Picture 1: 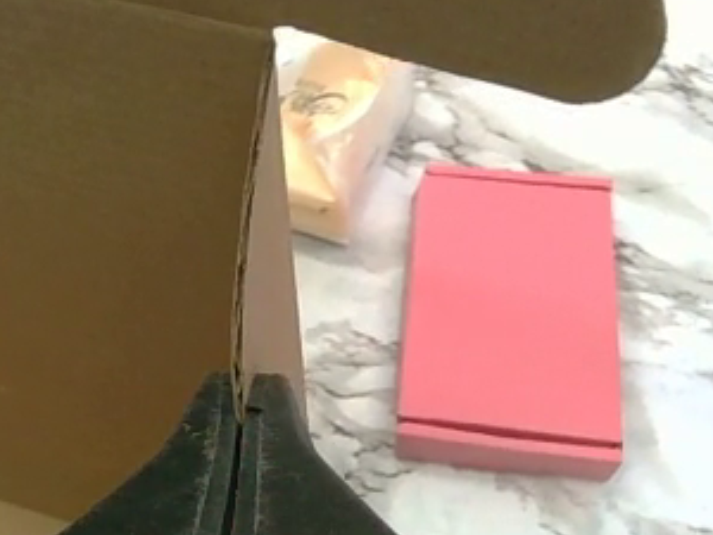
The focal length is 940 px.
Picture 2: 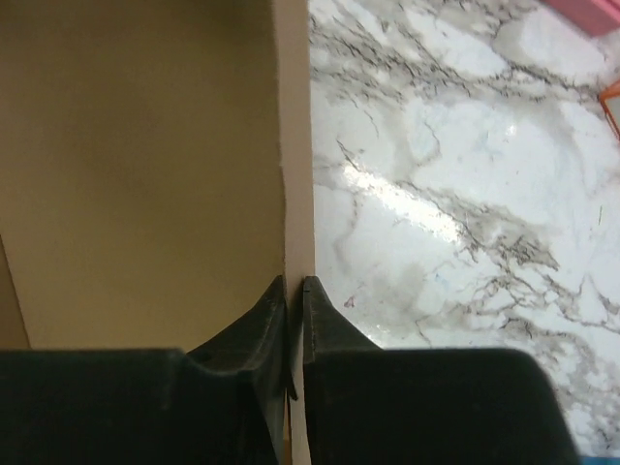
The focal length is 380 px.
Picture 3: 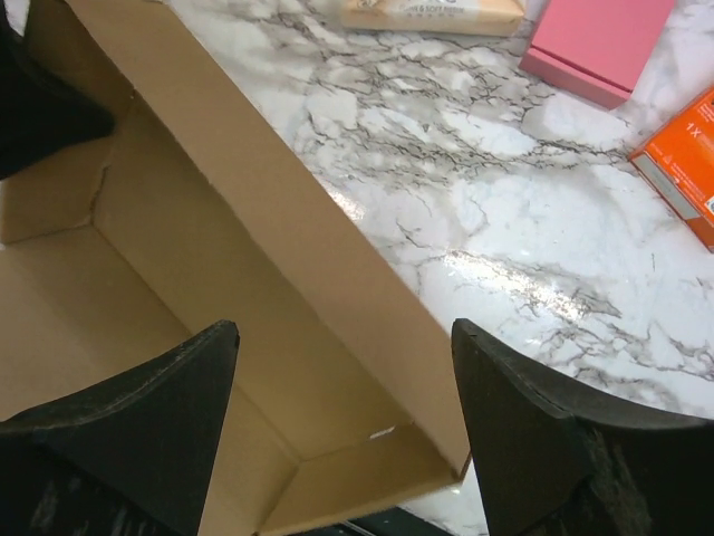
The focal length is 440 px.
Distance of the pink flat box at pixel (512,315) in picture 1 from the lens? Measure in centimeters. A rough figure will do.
37
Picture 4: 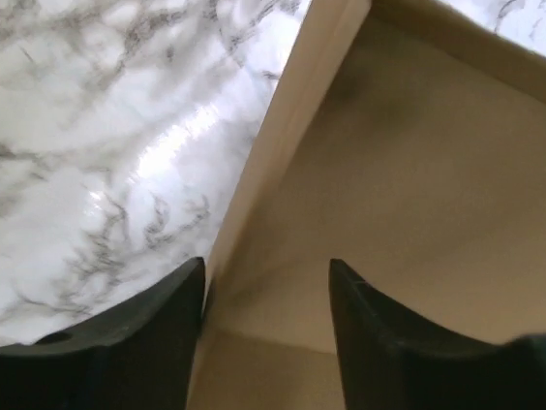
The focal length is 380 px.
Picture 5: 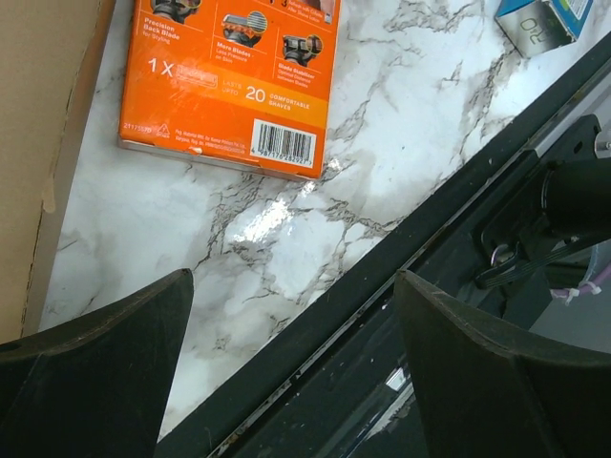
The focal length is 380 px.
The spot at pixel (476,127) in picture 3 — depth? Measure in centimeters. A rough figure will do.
34
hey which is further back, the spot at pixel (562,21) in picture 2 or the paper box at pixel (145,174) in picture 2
spot at pixel (562,21) in picture 2
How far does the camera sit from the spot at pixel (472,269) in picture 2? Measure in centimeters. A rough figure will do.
27
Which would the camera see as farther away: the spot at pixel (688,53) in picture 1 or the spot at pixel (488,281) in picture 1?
spot at pixel (688,53) in picture 1
